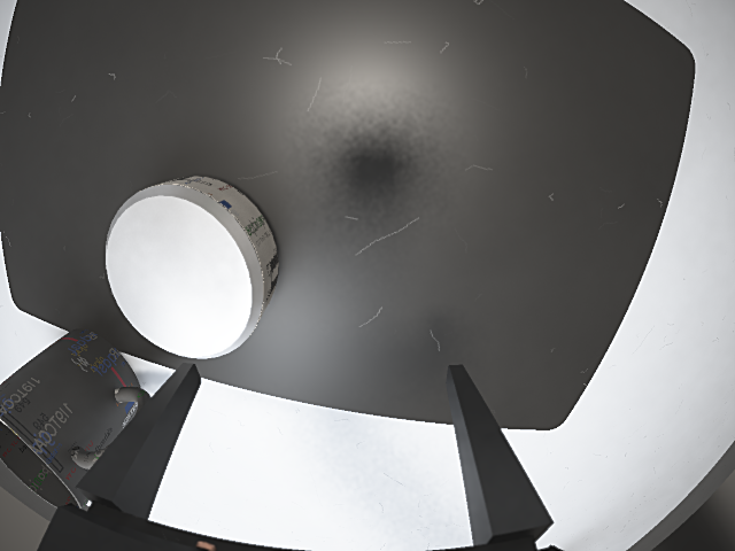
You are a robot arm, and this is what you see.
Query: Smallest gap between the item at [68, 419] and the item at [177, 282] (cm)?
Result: 4.2 cm
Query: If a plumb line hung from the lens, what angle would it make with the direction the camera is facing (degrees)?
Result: 22 deg
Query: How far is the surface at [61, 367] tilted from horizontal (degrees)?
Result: 87 deg
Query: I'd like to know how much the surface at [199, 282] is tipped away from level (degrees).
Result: 0 deg
